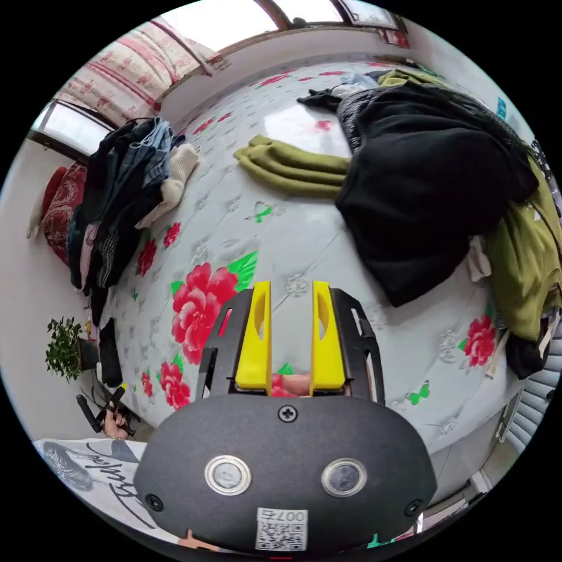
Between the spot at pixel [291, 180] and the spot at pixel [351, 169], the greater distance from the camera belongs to the spot at pixel [291, 180].
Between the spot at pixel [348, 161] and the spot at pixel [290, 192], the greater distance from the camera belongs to the spot at pixel [290, 192].
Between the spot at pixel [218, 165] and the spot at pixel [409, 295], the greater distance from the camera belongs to the spot at pixel [218, 165].
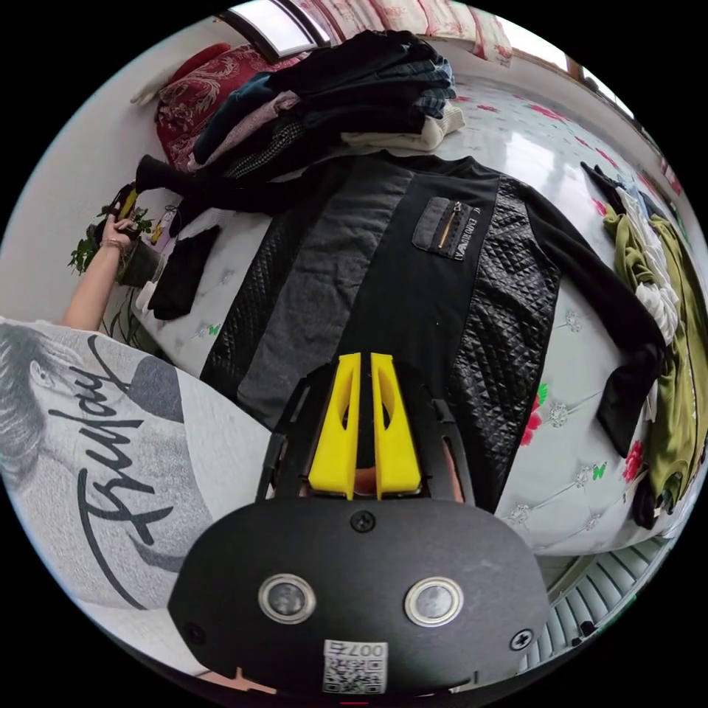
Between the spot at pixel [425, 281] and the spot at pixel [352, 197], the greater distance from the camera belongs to the spot at pixel [352, 197].
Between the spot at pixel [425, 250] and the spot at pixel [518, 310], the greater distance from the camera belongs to the spot at pixel [425, 250].
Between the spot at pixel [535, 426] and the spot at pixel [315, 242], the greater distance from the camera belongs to the spot at pixel [315, 242].
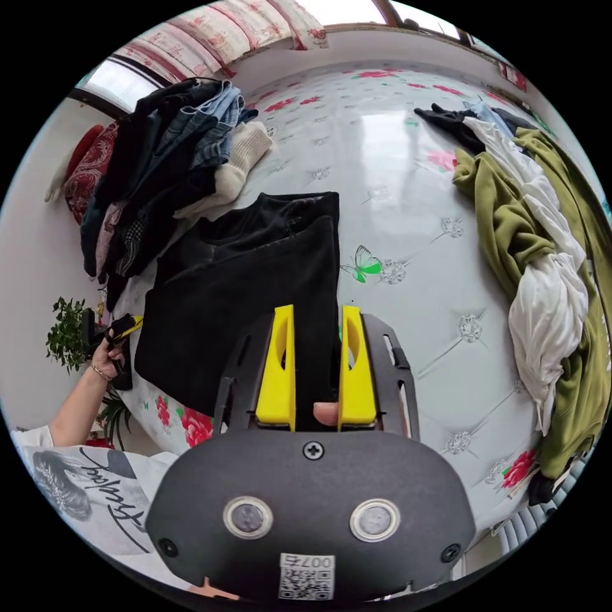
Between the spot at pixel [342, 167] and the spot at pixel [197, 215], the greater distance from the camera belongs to the spot at pixel [197, 215].
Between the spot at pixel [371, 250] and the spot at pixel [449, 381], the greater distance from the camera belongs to the spot at pixel [371, 250].
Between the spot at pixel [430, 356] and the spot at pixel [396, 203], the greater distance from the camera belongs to the spot at pixel [396, 203].
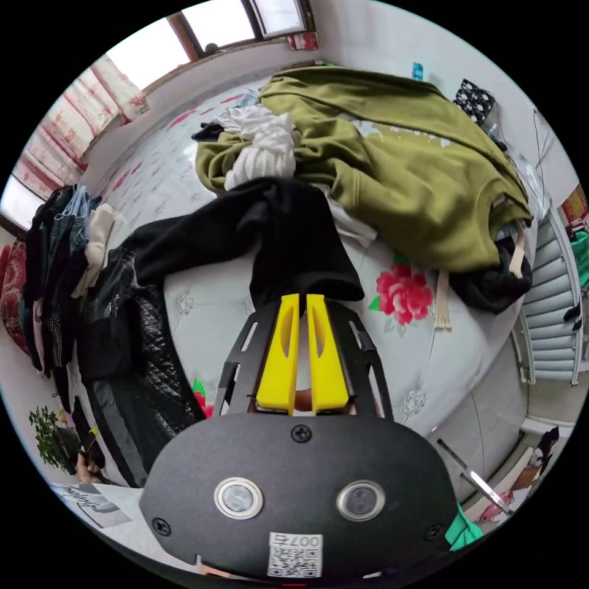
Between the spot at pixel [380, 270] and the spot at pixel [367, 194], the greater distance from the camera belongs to the spot at pixel [380, 270].
